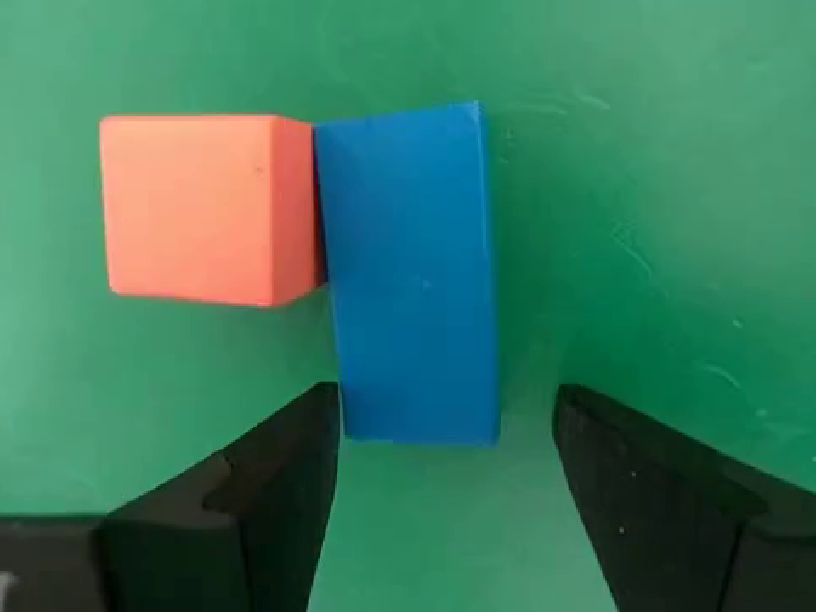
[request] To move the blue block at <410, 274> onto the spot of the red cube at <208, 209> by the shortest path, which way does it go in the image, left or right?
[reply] left
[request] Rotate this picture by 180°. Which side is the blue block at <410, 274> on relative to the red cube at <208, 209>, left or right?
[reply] left
